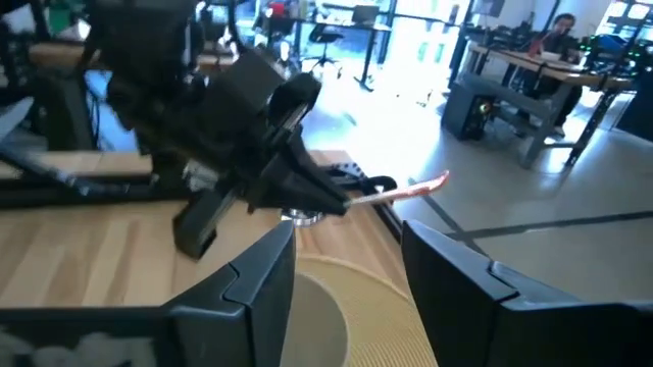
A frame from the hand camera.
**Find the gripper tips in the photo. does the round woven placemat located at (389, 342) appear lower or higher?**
lower

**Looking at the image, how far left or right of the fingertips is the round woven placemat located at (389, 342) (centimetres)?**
right 6.5 centimetres

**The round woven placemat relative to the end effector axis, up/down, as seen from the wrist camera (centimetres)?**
down 26.8 centimetres

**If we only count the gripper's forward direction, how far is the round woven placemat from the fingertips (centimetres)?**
21.3 centimetres

